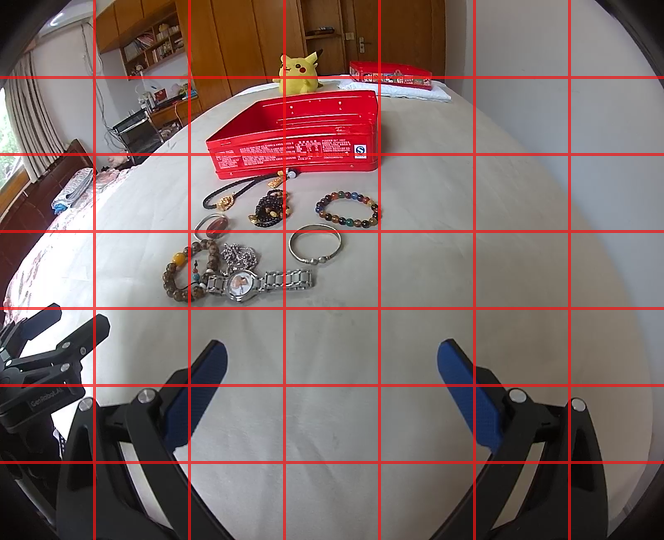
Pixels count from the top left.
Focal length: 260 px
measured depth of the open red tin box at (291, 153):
31 centimetres.
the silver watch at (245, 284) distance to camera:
21 centimetres.
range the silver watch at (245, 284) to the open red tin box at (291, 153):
20 centimetres.
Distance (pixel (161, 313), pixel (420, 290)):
24 centimetres.
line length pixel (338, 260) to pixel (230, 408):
15 centimetres.
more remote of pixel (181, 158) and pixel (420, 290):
Pixel (181, 158).
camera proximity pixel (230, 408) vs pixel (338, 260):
Pixel (230, 408).
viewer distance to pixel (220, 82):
168 centimetres.
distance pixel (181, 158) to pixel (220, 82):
206 centimetres.
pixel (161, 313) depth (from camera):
20 centimetres.
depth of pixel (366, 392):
15 centimetres.
